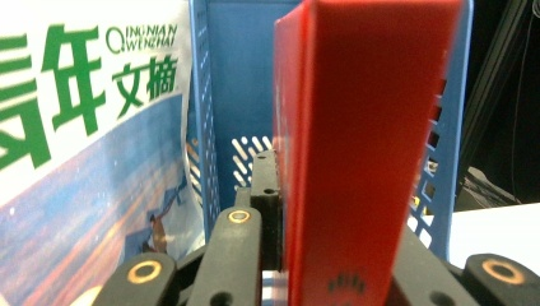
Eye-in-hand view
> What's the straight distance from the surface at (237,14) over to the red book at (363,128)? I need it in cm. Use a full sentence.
The vector from the surface at (237,14) to the red book at (363,128) has a length of 22.3 cm.
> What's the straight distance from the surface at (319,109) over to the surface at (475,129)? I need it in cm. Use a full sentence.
The vector from the surface at (319,109) to the surface at (475,129) has a length of 155.3 cm.
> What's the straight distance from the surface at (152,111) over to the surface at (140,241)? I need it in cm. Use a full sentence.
The vector from the surface at (152,111) to the surface at (140,241) has a length of 9.5 cm.
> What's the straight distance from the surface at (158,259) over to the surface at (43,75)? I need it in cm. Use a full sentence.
The vector from the surface at (158,259) to the surface at (43,75) has a length of 11.0 cm.
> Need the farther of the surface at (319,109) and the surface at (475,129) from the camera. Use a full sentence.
For the surface at (319,109) versus the surface at (475,129), the deeper object is the surface at (475,129).
